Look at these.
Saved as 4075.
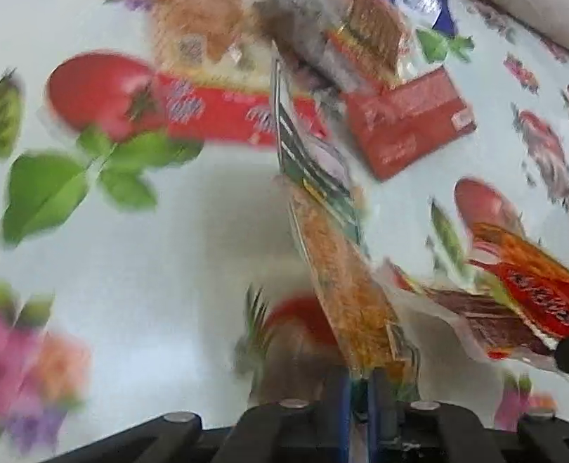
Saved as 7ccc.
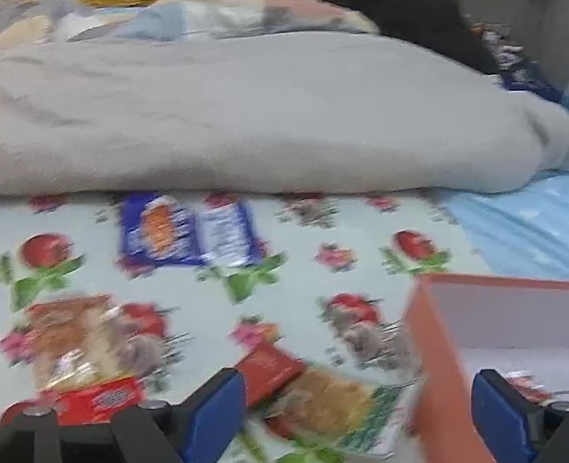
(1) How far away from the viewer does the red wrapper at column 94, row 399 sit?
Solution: 46.6 cm
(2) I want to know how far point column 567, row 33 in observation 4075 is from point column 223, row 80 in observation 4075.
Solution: 56.8 cm
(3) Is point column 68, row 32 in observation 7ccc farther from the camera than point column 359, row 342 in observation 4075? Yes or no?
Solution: yes
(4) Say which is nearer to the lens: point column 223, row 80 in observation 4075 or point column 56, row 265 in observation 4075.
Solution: point column 56, row 265 in observation 4075
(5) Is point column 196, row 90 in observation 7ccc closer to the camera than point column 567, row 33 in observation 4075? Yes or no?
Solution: no
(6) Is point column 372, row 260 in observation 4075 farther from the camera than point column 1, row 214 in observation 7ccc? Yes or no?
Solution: no
